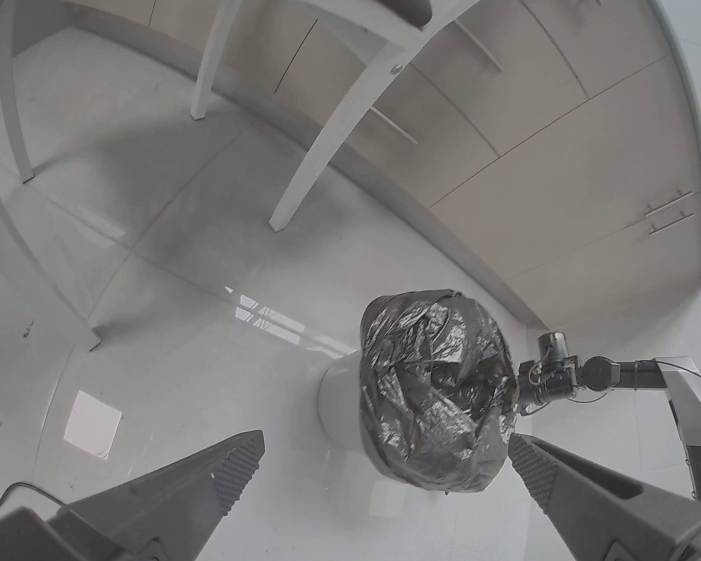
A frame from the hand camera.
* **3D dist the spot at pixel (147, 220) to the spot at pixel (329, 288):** 35cm
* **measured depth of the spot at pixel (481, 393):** 35cm
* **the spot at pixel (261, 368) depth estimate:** 40cm
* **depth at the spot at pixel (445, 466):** 18cm
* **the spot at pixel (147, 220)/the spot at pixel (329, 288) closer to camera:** the spot at pixel (147, 220)
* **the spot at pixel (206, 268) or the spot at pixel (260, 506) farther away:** the spot at pixel (206, 268)
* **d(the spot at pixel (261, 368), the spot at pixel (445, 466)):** 31cm
